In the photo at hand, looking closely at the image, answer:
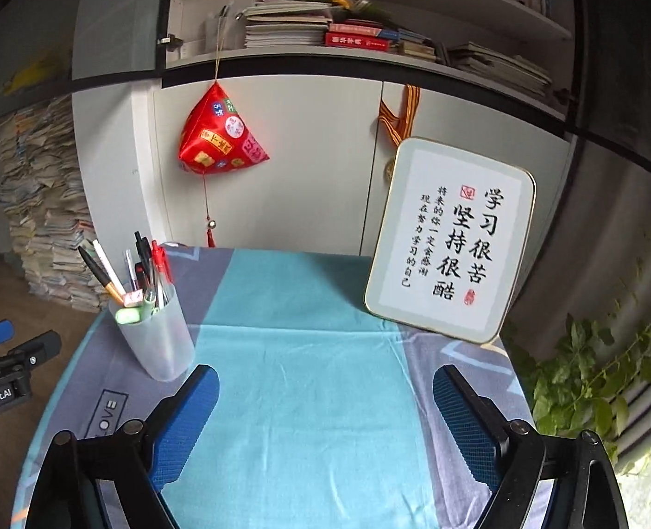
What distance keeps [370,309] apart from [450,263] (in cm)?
12.2

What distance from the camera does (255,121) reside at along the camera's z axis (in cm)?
55.5

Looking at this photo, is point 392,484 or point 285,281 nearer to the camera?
point 392,484

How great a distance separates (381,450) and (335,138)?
0.568 meters

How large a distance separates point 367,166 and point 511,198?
0.359m

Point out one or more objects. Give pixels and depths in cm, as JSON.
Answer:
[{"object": "framed calligraphy sign", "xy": [452, 240], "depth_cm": 33.5}]

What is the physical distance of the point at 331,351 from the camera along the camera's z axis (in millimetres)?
321

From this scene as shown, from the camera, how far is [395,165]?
345 mm

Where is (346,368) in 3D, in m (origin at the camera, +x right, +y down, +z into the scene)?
(0.023, 0.115, 0.303)

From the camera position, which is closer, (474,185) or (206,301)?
(474,185)

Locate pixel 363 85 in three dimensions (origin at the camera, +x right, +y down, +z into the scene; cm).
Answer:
(7.7, -37.3, 50.5)

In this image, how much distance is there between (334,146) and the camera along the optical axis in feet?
1.917

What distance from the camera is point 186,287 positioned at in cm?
39.5

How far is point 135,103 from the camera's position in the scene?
1.533 ft

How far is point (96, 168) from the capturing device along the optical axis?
54.2 cm

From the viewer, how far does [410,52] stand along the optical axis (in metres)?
0.508

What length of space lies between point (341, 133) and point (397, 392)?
511 millimetres

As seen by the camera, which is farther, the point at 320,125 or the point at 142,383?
the point at 320,125
